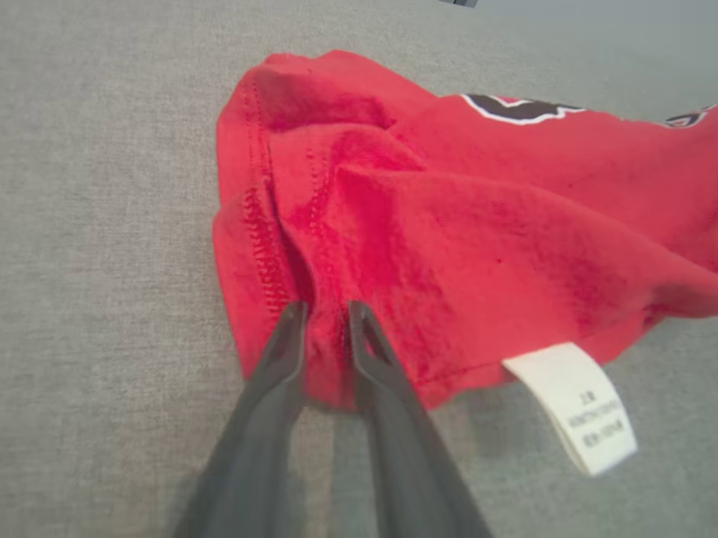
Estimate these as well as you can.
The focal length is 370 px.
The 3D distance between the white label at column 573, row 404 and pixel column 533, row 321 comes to 1.1 inches.
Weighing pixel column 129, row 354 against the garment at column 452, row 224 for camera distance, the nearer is pixel column 129, row 354.
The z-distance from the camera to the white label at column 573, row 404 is 3.6 inches.
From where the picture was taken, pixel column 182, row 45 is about 6.9 inches away.
